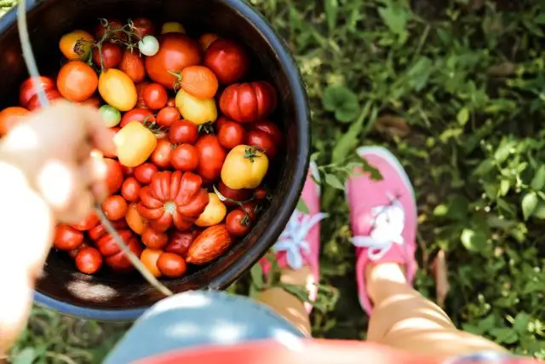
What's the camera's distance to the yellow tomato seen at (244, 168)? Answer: 109.0 cm
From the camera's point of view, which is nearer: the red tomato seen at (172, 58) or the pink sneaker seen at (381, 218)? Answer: the red tomato
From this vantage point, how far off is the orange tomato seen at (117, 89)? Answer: 110.7 cm
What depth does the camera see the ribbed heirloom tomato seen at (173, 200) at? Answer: 109.2 cm
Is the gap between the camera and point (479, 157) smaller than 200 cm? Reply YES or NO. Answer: YES
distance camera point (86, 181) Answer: 86.4 cm
